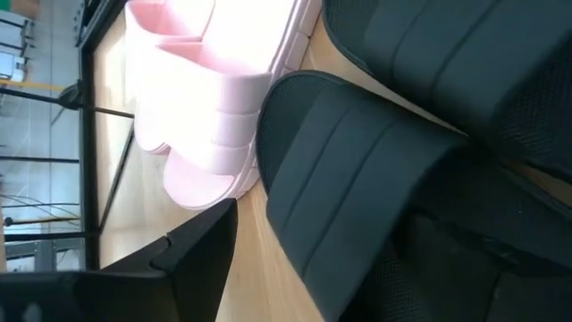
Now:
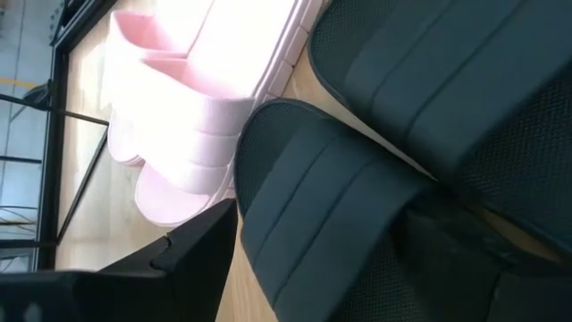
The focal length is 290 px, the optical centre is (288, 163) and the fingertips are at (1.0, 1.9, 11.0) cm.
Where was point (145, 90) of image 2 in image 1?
[163, 76]
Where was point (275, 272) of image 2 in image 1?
[301, 247]
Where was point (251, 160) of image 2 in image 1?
[272, 136]
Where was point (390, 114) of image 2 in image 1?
[413, 73]
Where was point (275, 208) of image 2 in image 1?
[298, 179]
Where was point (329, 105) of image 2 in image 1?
[349, 73]
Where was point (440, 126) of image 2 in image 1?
[469, 77]
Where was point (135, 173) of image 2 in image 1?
[162, 160]
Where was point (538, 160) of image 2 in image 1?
out of view
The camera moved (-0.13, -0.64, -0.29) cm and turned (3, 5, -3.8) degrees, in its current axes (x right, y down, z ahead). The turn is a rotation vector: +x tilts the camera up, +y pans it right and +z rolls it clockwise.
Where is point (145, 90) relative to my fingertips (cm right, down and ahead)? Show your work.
Same point in image 1: (163, 76)
Lens distortion: small
Corrected for the turn = (163, 76) rotated by (-3, -5, 3.8) degrees = (140, 80)
Shift in y = 80 - 90 = -10 px
Pixels from centre = 80 - 163 = -83 px
Depth = (focal length * move down - pixels from centre * move ahead) / shift = (290 * (-0.64) - (-83) * (-0.29)) / (-10) = (-185.6 - 24.07) / (-10) = -209.67 / (-10) = 21.0 cm
Right of the camera = (x - centre x) * depth / focal length = (145 - 288) * 21.0 / 290 = -10.4 cm
Down from the camera = (y - centre y) * depth / focal length = (90 - 163) * 21.0 / 290 = -5.3 cm
From the fingertips = (right, down, depth) - fingertips = (-10.4, -5.3, 21.0) - (1.0, 1.9, 11.0) = (-11.4, -7.2, 10.0) cm
Between the fingers? no
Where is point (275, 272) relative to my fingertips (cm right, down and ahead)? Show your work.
Same point in image 1: (301, 247)
Lens distortion: small
Corrected for the turn = (301, 247) rotated by (-3, -5, 3.8) degrees = (269, 264)
Shift in y = 264 - 272 = -8 px, too small to triangulate
Estimated depth: about 12.0 cm
Right of the camera = (x - centre x) * depth / focal length = (275 - 288) * 12.0 / 290 = -0.5 cm
Down from the camera = (y - centre y) * depth / focal length = (272 - 163) * 12.0 / 290 = 4.5 cm
From the fingertips = (right, down, depth) - fingertips = (-0.5, 4.5, 12.0) - (1.0, 1.9, 11.0) = (-1.5, 2.6, 1.0) cm
Between the fingers? no
